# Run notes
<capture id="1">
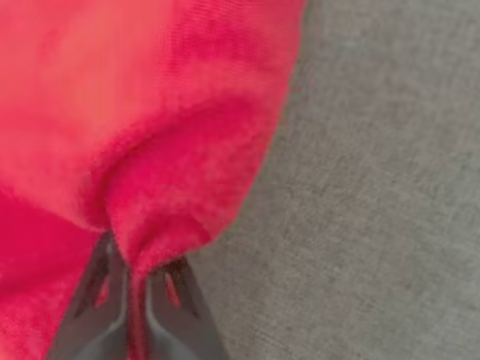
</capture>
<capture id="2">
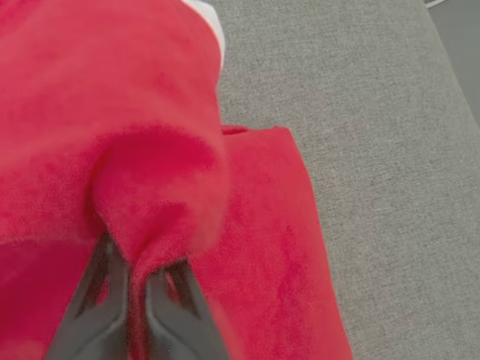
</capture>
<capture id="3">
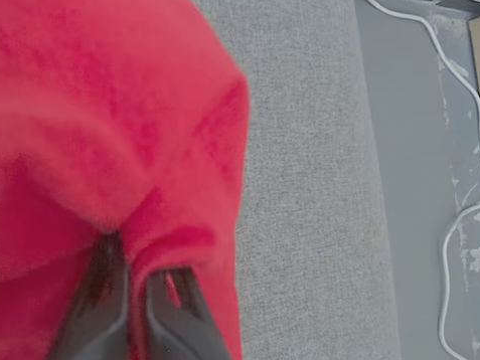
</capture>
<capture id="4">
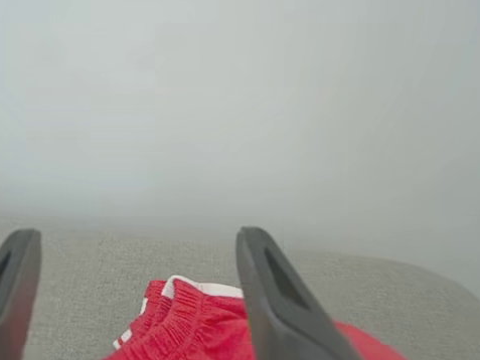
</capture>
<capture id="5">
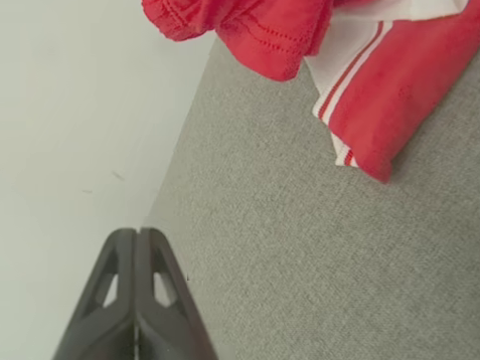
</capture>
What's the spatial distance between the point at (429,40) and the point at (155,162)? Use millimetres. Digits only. 476
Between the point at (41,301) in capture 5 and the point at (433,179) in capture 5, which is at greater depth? point at (41,301) in capture 5
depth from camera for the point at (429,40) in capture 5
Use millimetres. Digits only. 168
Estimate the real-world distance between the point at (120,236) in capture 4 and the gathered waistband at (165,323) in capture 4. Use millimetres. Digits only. 192
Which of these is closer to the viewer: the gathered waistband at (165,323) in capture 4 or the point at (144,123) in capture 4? gathered waistband at (165,323) in capture 4
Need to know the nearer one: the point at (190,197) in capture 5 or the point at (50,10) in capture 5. point at (190,197) in capture 5
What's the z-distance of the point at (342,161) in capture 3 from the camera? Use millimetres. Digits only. 264
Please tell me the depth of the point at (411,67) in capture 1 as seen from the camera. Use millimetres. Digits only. 123
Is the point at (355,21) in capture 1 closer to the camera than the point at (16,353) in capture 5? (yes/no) yes
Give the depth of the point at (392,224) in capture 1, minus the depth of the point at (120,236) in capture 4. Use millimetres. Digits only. -286
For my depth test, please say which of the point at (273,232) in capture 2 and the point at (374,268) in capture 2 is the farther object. point at (374,268) in capture 2
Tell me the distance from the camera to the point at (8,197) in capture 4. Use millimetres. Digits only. 538
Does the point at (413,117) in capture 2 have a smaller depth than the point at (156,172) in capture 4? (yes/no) yes
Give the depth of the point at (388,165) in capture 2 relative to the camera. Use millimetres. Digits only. 271
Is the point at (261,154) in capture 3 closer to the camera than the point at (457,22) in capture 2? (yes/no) yes
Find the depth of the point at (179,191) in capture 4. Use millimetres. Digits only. 544
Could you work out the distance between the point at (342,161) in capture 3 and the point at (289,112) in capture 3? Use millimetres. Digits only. 42
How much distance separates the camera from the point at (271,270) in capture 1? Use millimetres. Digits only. 130
